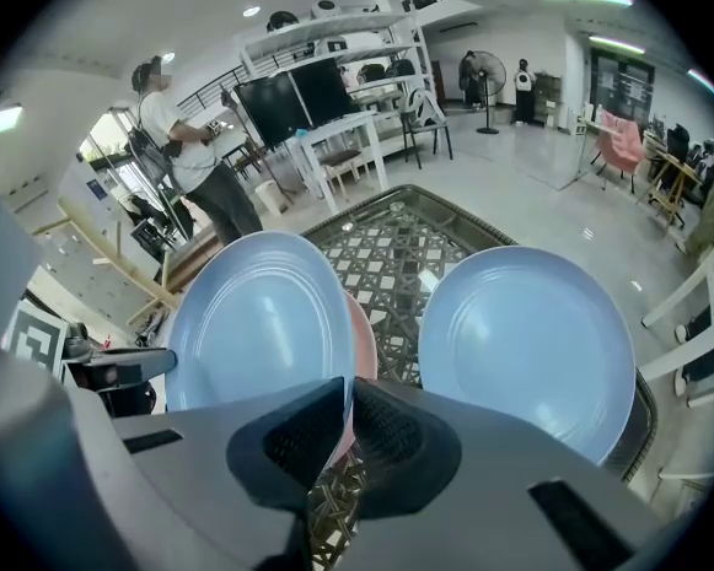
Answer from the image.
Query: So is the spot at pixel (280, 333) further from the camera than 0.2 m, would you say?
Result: no
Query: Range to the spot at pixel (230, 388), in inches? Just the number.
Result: 5.4
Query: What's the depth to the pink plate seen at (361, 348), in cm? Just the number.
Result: 17.8
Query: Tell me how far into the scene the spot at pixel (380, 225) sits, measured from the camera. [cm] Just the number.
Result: 35.7
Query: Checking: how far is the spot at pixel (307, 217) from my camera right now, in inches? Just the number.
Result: 72.4
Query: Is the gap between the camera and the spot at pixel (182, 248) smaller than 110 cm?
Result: no
